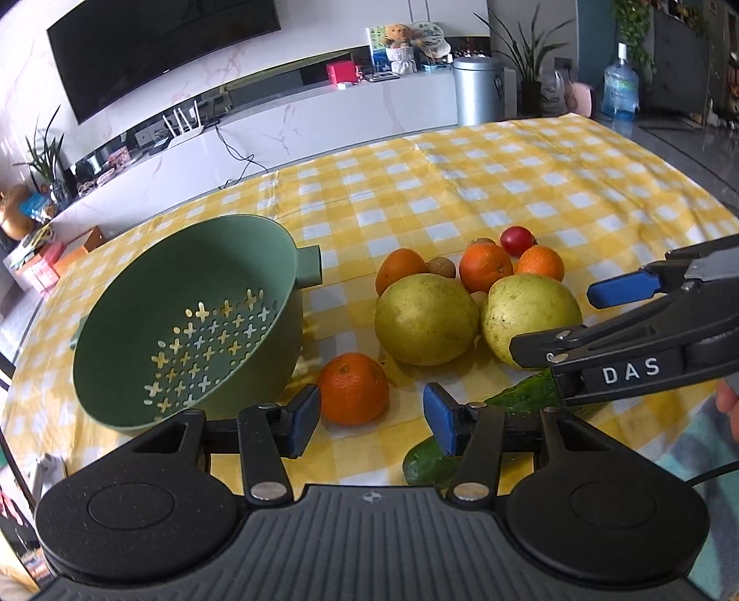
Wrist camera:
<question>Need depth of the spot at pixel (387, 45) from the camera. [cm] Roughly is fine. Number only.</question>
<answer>141</answer>
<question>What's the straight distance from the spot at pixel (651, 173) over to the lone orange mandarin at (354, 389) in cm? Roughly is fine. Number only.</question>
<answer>54</answer>
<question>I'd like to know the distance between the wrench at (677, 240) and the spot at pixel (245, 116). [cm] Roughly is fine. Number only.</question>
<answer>Can't see any wrench</answer>
